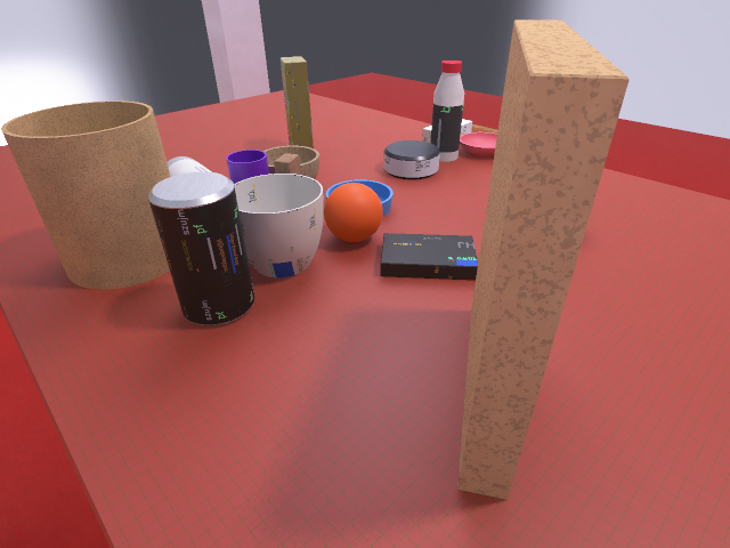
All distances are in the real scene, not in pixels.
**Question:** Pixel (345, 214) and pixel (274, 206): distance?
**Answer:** 3 inches.

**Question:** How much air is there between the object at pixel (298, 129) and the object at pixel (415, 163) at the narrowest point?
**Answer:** 5 inches.

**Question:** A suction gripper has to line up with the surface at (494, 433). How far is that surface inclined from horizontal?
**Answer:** 90°.

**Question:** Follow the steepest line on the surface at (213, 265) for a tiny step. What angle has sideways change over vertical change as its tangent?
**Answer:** 0°.

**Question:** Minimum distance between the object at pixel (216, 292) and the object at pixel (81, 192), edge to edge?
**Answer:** 2 inches.

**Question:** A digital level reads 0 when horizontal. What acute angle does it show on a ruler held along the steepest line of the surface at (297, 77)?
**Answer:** 90°.

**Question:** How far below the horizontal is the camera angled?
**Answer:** 34°.

